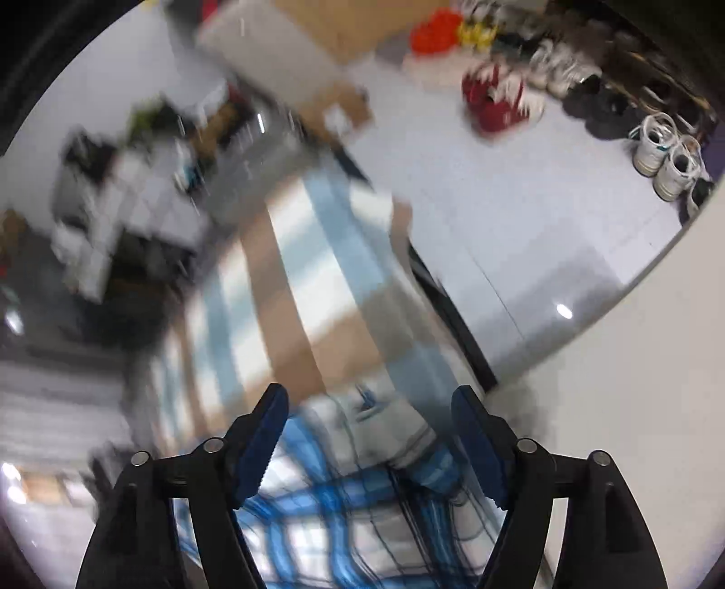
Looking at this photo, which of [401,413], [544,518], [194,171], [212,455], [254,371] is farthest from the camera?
[194,171]

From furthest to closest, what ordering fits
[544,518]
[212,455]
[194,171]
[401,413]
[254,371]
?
[194,171]
[254,371]
[401,413]
[212,455]
[544,518]

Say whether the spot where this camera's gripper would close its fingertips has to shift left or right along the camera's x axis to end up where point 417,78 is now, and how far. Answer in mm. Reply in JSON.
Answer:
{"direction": "right", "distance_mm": 170}

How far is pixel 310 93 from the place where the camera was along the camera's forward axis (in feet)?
2.402

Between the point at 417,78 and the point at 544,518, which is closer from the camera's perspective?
the point at 544,518

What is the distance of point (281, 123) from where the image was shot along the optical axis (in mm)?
714

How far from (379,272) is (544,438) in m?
0.193

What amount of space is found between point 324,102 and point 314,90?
0.065m

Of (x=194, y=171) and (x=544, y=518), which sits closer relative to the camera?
(x=544, y=518)

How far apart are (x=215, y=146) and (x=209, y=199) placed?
0.642ft

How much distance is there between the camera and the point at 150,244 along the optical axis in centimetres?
112.5

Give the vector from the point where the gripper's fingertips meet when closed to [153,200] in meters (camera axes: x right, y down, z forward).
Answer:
(-0.905, -0.506, 0.695)

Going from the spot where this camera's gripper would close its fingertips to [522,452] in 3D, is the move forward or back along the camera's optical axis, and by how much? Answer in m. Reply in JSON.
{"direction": "back", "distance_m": 0.063}

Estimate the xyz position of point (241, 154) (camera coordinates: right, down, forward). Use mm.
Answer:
(-402, -492, 693)

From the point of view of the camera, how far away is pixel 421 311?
0.729 feet

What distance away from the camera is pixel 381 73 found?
875 mm

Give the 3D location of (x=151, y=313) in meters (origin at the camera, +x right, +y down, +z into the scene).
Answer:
(-1.400, -0.006, 1.377)

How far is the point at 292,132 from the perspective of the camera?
28.68 inches

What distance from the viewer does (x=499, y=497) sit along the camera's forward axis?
0.203 ft

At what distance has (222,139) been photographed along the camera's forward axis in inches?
27.97

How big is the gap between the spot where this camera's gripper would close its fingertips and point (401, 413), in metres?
0.086

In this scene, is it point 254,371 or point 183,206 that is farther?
point 183,206

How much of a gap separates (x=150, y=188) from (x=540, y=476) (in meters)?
1.299

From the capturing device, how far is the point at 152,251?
1137 mm

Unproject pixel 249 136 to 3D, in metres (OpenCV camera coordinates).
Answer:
(-0.377, -0.550, 0.679)

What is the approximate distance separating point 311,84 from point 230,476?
3.489 ft
